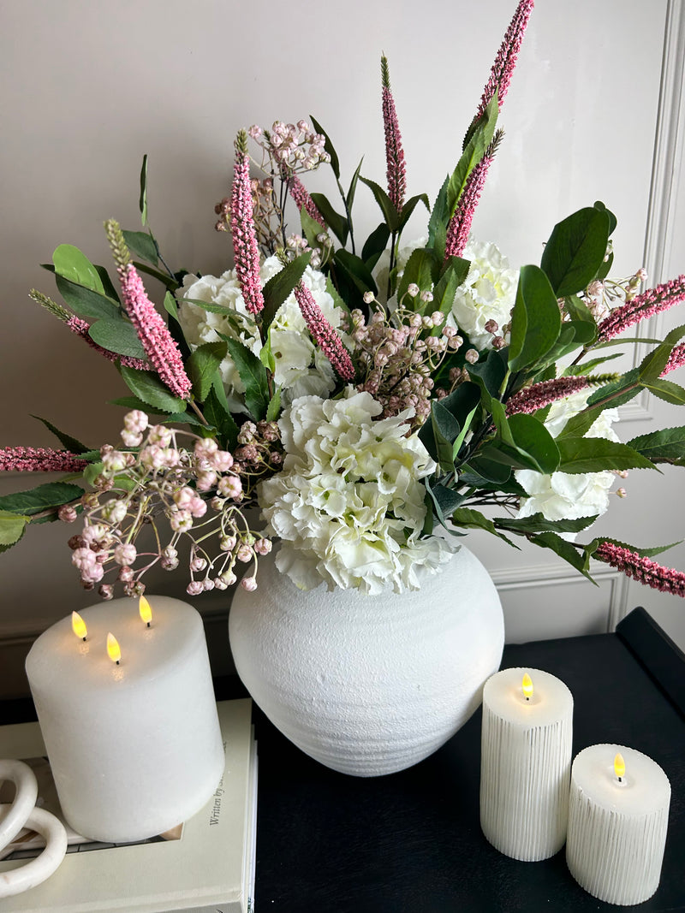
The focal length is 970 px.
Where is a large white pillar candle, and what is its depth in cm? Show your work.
Pixel: (128, 719)
Endpoints: (118, 600), (138, 839)
Apparent size = √((138 − 118)² + (839 − 600)²) = 240 px
True size ≈ 20.5 cm
Distance = focal length × true size / apparent size = 970 × 20.5 / 240 = 82.9 cm
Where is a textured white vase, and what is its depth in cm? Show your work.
Pixel: (368, 663)
Endpoints: (240, 671), (500, 655)
Apparent size = √((500 − 240)² + (671 − 655)²) = 260 px
True size ≈ 22.7 cm
Distance = focal length × true size / apparent size = 970 × 22.7 / 260 = 84.7 cm
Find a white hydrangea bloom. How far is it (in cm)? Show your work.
Pixel: (350, 496)
Endpoints: (320, 398), (378, 591)
Apparent size = √((378 − 320)² + (591 − 398)²) = 202 px
True size ≈ 15.7 cm
Distance = focal length × true size / apparent size = 970 × 15.7 / 202 = 75.4 cm
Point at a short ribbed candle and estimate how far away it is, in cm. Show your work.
Pixel: (526, 763)
Endpoints: (524, 860), (526, 670)
Apparent size = √((526 − 524)² + (860 − 670)²) = 190 px
True size ≈ 16.6 cm
Distance = focal length × true size / apparent size = 970 × 16.6 / 190 = 84.7 cm
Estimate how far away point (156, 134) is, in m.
0.987
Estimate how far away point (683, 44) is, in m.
1.021
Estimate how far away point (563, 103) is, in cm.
102.9
